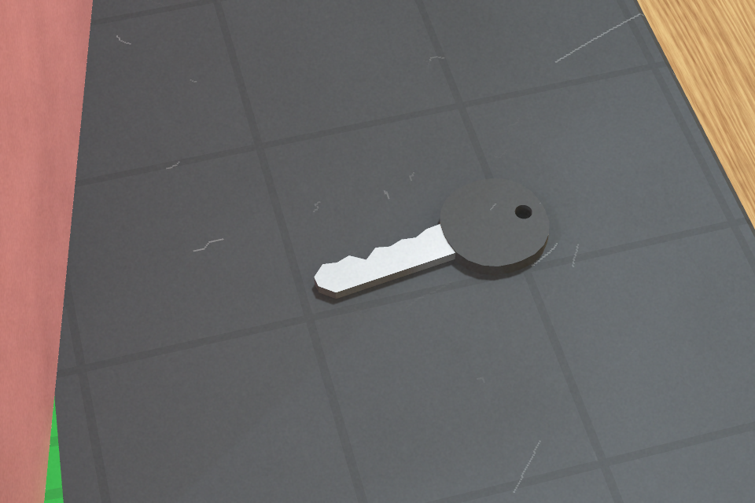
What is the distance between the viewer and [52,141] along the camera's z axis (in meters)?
0.33

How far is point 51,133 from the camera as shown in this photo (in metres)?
0.33

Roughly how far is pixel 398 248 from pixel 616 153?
0.06 meters

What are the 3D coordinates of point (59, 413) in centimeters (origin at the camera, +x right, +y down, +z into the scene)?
(-6.7, 3.4, 31.8)

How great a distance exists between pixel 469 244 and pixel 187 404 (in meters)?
0.07

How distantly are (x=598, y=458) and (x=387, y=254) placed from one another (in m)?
0.07

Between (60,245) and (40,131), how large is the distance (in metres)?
0.03

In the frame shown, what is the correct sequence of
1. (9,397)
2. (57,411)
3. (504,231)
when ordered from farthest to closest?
(504,231), (57,411), (9,397)

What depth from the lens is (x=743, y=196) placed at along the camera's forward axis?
1238 mm

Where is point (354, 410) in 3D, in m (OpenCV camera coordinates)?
(-0.005, 0.034, 0.319)

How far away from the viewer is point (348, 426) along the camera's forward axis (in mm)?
317

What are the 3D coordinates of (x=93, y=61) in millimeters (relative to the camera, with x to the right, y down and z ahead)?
(-71, -48, 376)

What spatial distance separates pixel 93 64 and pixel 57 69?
41 millimetres

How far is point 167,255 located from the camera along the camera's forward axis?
0.34 metres

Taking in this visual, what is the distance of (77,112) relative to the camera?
35.9 centimetres

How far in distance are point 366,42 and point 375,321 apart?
0.274 feet

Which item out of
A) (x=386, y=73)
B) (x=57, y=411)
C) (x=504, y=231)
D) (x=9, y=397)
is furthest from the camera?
(x=386, y=73)

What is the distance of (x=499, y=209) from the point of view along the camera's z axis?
34.6 cm

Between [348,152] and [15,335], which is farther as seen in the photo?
[348,152]

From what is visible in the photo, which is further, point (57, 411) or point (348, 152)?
point (348, 152)

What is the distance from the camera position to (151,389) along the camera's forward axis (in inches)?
12.66

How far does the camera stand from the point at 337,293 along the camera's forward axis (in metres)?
0.33

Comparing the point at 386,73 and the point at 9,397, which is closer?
the point at 9,397
